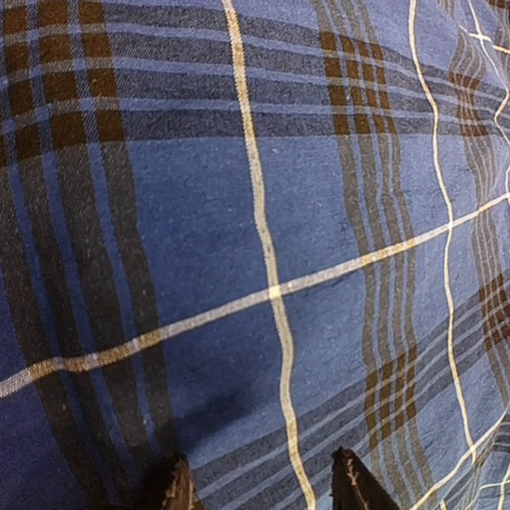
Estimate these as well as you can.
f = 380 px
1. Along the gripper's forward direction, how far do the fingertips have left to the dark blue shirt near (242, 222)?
3.5 cm
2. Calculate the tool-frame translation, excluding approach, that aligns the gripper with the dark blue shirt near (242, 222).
left 0.6 cm, up 5.7 cm
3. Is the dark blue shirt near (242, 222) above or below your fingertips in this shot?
above
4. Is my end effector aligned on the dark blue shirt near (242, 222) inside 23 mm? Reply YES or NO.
NO
